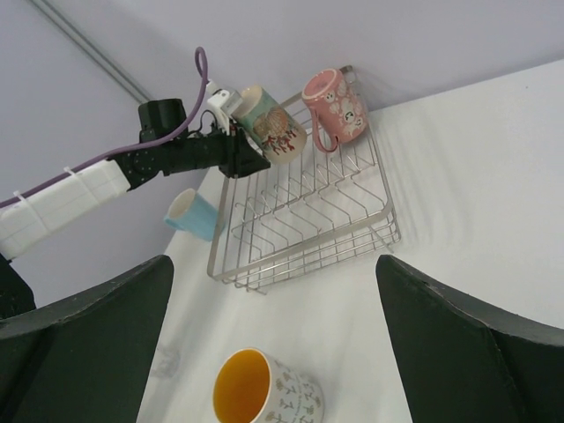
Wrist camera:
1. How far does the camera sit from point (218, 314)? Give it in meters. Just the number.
0.647
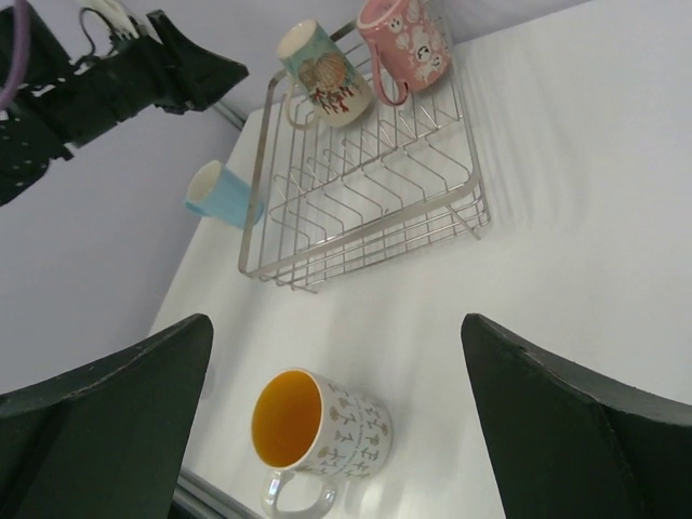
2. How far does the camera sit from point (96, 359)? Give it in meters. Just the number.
0.797
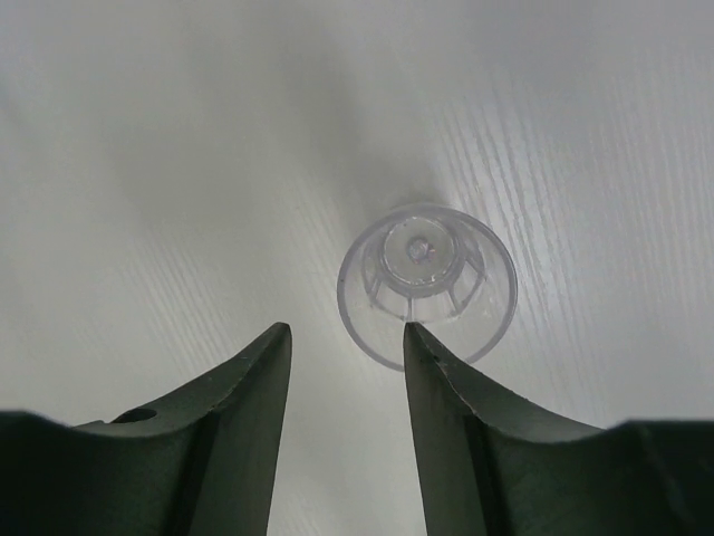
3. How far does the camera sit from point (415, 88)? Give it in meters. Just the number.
0.204
